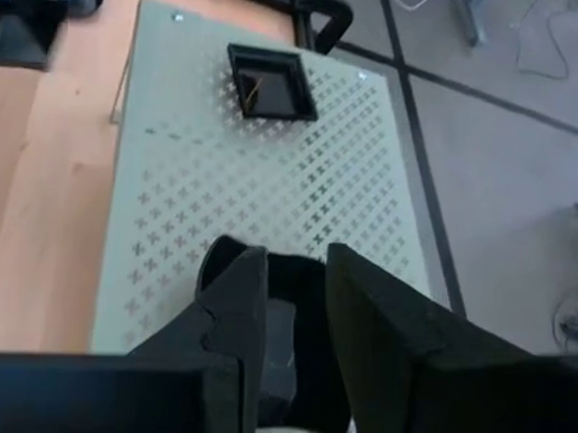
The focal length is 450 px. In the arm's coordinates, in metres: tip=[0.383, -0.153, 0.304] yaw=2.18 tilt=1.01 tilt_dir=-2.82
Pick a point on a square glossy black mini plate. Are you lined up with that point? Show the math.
Square glossy black mini plate: at (266, 70)
Where the gripper would land, going straight down: (98, 414)
Gap right in the image ≈ 0.058 m
Gap up in the image ≈ 0.219 m
Image right, in the arm's axes = (cos(yaw), sin(yaw)) = (cos(2.18), sin(2.18)) = (-0.572, 0.820)
Image up, in the arm's axes = (-sin(yaw), cos(yaw)) = (-0.820, -0.572)
Move = gap right · image right + gap up · image up = 0.058 · (-0.572, 0.820) + 0.219 · (-0.820, -0.572) = (-0.213, -0.078) m
Target = tip + move = (0.383, -0.153) + (-0.213, -0.078) = (0.170, -0.231) m
Length of the move = √((-0.213)² + (-0.078)²) = 0.227 m
Lined up (within 0.02 m)? 0.227 ≥ 0.02, so no
